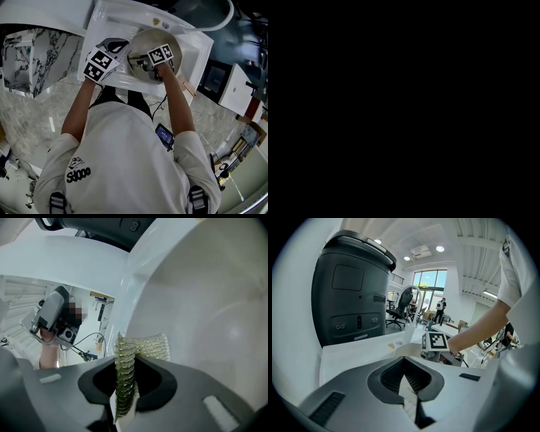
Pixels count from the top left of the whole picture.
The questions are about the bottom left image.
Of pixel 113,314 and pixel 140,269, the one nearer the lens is pixel 140,269.
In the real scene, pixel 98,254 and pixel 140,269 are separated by 23.6 cm, point to point.
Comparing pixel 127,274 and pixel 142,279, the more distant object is pixel 127,274.
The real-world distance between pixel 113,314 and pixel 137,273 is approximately 18.3 cm.
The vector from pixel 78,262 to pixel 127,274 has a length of 24.1 cm.
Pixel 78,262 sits 20.0 cm from the camera.
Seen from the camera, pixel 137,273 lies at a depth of 20.5 cm.
